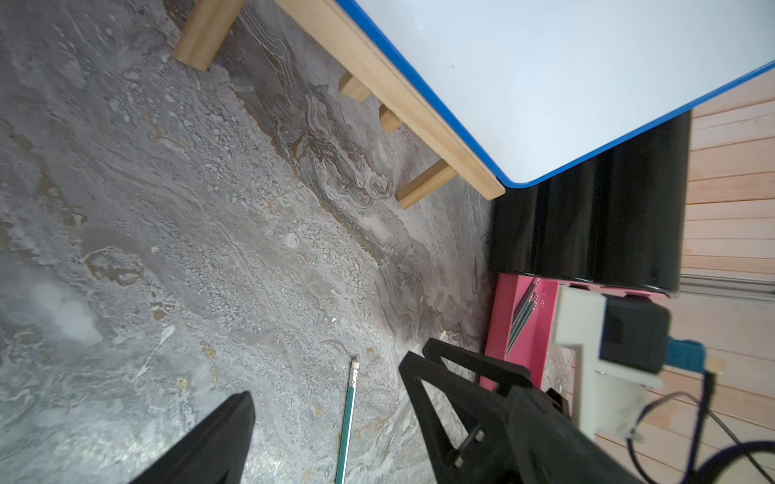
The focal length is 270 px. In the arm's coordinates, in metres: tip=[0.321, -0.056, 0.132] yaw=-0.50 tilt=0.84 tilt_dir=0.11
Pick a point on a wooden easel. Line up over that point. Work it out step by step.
Wooden easel: pixel (389, 84)
Going straight down, the gripper lands at: (262, 322)
Gap right in the image ≈ 0.031 m
Gap up in the image ≈ 0.124 m
Image right, in the arm's axes = (cos(yaw), sin(yaw)) = (cos(-0.50), sin(-0.50)) = (0.878, -0.479)
Image up, in the arm's axes = (-sin(yaw), cos(yaw)) = (0.479, 0.878)
Move = gap right · image right + gap up · image up = 0.031 · (0.878, -0.479) + 0.124 · (0.479, 0.878) = (0.087, 0.094) m
Goal = tip + move = (0.321, -0.056) + (0.087, 0.094) = (0.408, 0.038) m
Length of the move = √(0.087² + 0.094²) = 0.128 m
Lined up before moving (within 0.02 m)? 0.128 ≥ 0.02, so no
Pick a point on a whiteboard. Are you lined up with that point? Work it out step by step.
Whiteboard: pixel (546, 76)
Going straight down, the gripper lands at: (262, 322)
Gap right in the image ≈ 0.094 m
Gap up in the image ≈ 0.130 m
Image right, in the arm's axes = (cos(yaw), sin(yaw)) = (cos(-0.50), sin(-0.50)) = (0.878, -0.479)
Image up, in the arm's axes = (-sin(yaw), cos(yaw)) = (0.479, 0.878)
Move = gap right · image right + gap up · image up = 0.094 · (0.878, -0.479) + 0.130 · (0.479, 0.878) = (0.145, 0.069) m
Goal = tip + move = (0.321, -0.056) + (0.145, 0.069) = (0.466, 0.013) m
Length of the move = √(0.145² + 0.069²) = 0.161 m
Lined up (within 0.02 m)? 0.161 ≥ 0.02, so no
